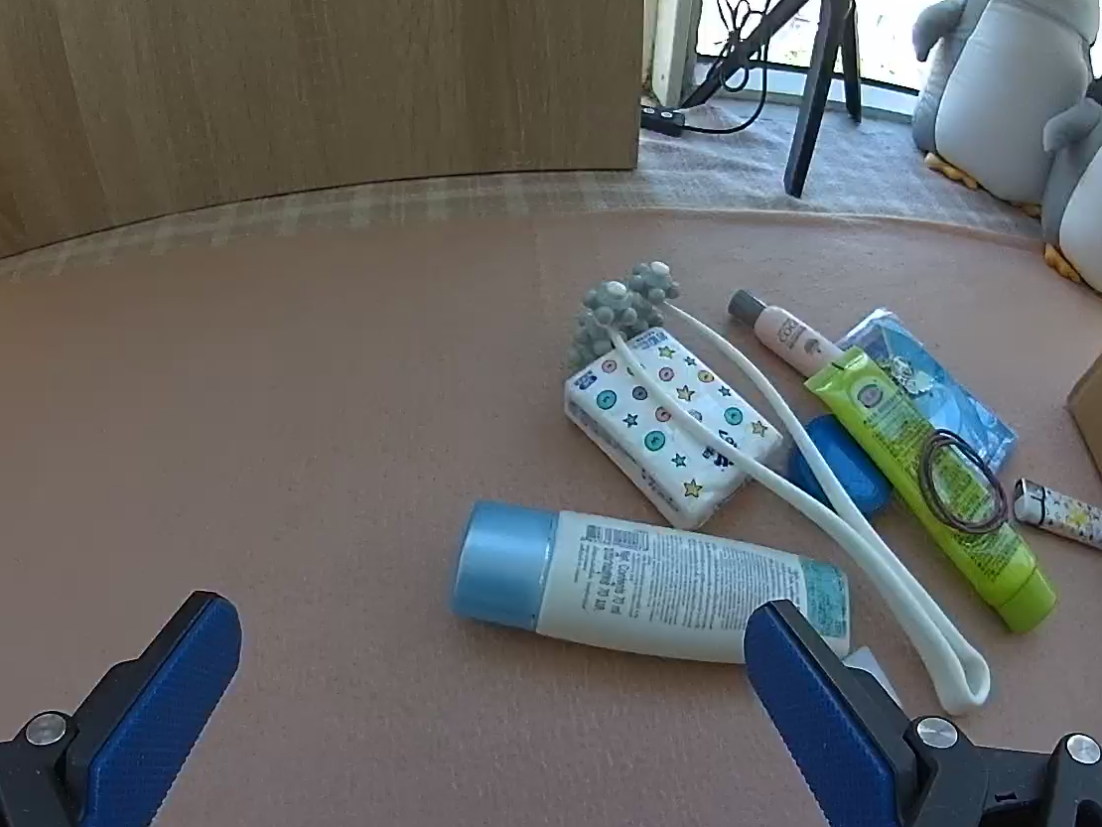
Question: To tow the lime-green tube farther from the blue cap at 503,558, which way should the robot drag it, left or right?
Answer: right

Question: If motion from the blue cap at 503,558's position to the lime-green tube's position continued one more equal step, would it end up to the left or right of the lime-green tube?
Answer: right

